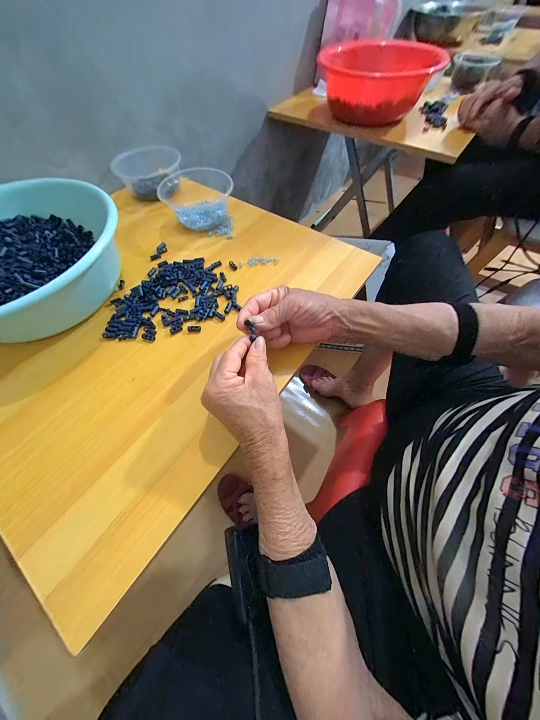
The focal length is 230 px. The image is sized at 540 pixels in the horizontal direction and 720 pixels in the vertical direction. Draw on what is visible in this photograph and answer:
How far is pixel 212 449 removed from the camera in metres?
0.266

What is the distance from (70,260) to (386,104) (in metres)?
0.859

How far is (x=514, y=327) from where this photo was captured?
0.257 metres

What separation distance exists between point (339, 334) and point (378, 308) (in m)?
0.056

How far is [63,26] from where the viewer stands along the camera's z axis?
0.379 metres

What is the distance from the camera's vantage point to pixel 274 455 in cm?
21.4

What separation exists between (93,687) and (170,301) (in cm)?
89.1

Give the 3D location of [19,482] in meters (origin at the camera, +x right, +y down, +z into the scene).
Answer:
(-0.275, 0.134, 0.255)

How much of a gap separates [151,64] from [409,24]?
1.068 metres

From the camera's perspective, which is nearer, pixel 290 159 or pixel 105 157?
pixel 105 157

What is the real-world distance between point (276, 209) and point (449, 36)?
945 millimetres

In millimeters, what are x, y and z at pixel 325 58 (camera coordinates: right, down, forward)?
(155, -838, 648)

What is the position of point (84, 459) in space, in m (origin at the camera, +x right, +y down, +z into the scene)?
(-0.212, 0.114, 0.267)

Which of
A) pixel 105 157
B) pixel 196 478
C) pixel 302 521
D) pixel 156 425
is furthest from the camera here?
pixel 105 157

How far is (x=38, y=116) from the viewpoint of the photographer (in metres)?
0.403

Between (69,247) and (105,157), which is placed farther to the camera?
(105,157)

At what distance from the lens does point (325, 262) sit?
0.412 m

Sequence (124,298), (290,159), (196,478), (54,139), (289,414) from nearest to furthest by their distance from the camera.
1. (196,478)
2. (124,298)
3. (54,139)
4. (289,414)
5. (290,159)

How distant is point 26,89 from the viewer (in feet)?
1.258

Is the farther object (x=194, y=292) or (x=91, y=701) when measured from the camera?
(x=91, y=701)

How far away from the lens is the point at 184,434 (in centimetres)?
27.7

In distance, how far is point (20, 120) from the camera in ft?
1.284

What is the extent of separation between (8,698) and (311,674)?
859 mm
